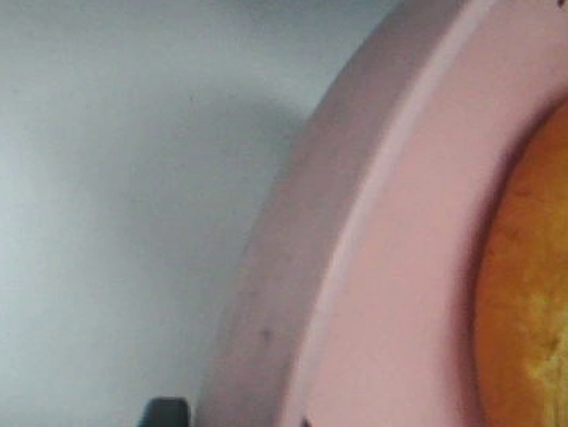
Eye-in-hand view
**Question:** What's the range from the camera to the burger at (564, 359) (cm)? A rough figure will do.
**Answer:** 13cm.

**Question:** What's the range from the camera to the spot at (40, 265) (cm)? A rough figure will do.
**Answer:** 21cm.

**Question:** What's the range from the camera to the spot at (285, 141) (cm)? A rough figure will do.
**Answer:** 28cm.

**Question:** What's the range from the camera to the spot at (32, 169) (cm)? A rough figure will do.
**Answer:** 21cm.

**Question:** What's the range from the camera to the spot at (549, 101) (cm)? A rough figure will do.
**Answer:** 15cm.

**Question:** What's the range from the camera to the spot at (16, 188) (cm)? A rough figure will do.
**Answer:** 21cm.

